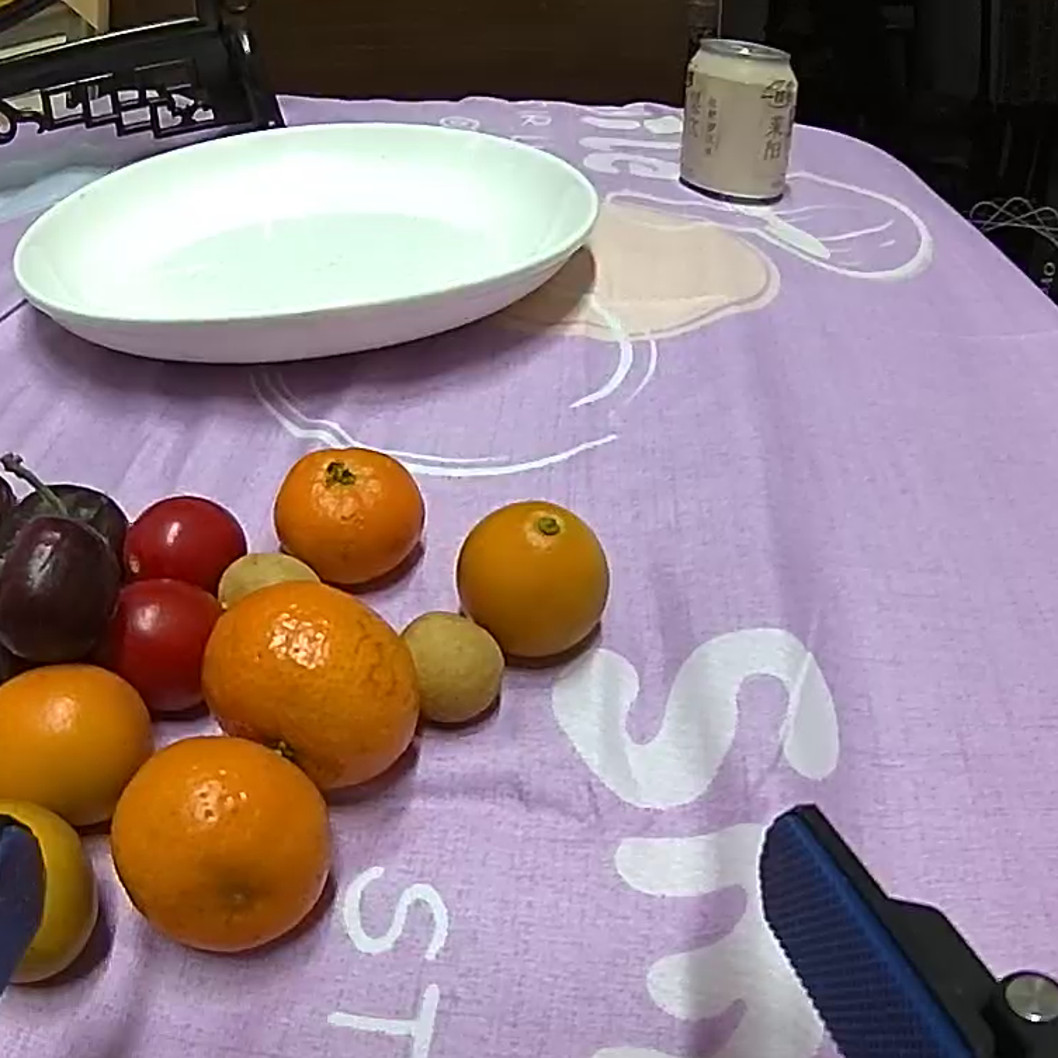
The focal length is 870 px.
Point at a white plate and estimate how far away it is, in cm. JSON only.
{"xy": [314, 240], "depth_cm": 38.8}
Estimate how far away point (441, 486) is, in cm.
25.7
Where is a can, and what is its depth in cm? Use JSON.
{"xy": [742, 82], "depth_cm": 39.1}
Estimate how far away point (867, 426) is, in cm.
26.8
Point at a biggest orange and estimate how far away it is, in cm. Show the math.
Location: (305, 672)
Endpoints: (218, 622), (413, 736)
Size in pixels = sqrt((413 - 218)^2 + (736 - 622)^2) = 226 px
True size ≈ 4.4 cm
Depth = focal length * true size / size in pixels = 870 * 4.4 / 226 = 16.9 cm
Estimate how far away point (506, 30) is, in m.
0.99
